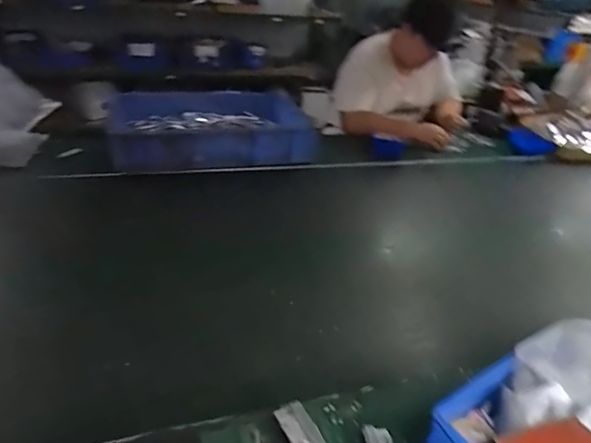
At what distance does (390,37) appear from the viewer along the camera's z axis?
1577 millimetres

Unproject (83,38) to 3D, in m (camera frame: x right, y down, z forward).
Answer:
(-1.103, -0.953, 2.261)

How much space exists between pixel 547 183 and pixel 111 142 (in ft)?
4.463

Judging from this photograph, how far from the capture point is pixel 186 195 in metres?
1.241

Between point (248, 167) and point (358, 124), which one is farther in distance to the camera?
point (358, 124)

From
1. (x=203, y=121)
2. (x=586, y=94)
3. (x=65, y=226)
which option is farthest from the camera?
(x=586, y=94)

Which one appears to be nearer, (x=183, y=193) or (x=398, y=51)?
(x=183, y=193)

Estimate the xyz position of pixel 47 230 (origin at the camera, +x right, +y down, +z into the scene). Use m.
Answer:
(-0.572, 0.021, 1.002)

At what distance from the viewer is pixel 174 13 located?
8.266 ft

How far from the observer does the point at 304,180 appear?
132.4cm

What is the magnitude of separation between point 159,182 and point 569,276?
1.355m

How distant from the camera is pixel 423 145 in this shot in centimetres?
162.7

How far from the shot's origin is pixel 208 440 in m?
0.559

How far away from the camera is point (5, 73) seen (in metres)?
1.040

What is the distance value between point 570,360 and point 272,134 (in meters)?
0.916

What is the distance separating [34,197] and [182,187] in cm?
36.3

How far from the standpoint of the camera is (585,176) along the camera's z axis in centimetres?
145.8

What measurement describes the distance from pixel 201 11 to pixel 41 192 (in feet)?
6.276

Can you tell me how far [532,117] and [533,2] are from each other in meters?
0.550

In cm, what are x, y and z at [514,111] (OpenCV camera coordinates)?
(93.2, -46.9, 184.7)

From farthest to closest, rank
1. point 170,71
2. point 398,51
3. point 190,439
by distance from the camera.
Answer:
1. point 170,71
2. point 398,51
3. point 190,439

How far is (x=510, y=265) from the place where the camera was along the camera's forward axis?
1447 millimetres

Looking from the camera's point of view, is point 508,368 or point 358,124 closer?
point 508,368
